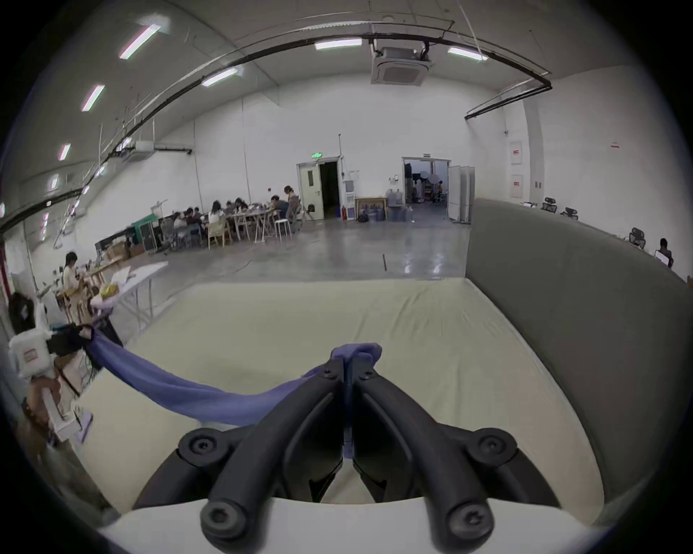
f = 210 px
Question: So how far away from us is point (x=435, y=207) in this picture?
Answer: Approximately 24.0 ft.

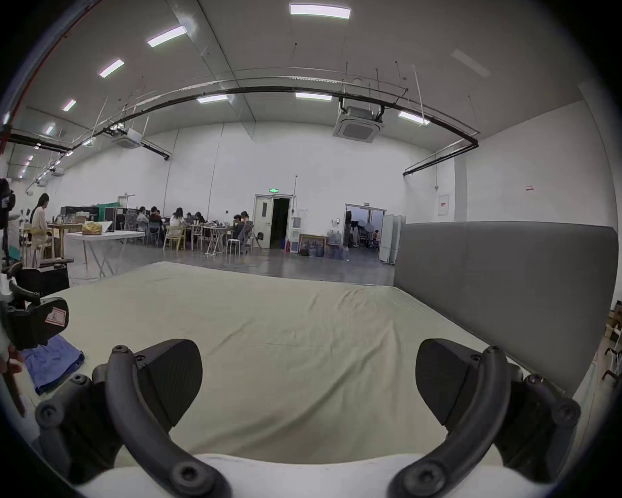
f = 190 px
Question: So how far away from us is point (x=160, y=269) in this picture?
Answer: Approximately 3.6 ft.

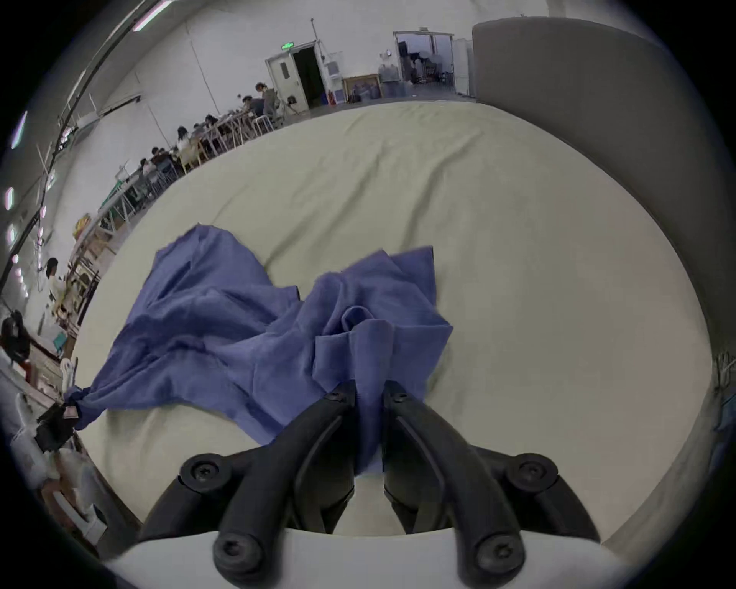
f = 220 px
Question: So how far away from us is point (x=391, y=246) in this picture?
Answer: Approximately 0.7 ft.

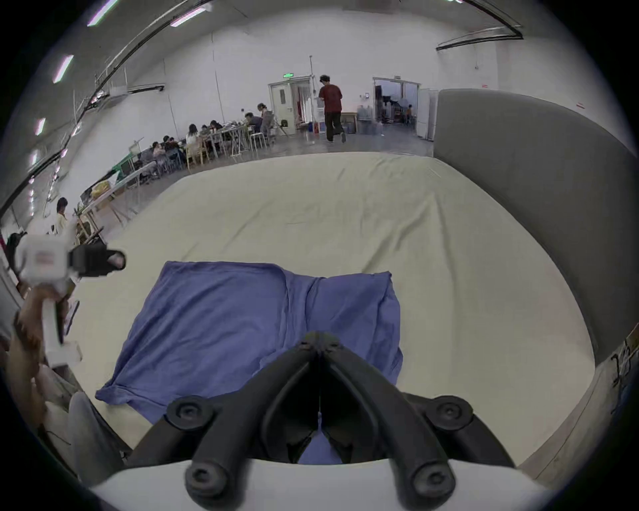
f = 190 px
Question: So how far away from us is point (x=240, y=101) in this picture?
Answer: Approximately 16.4 ft.

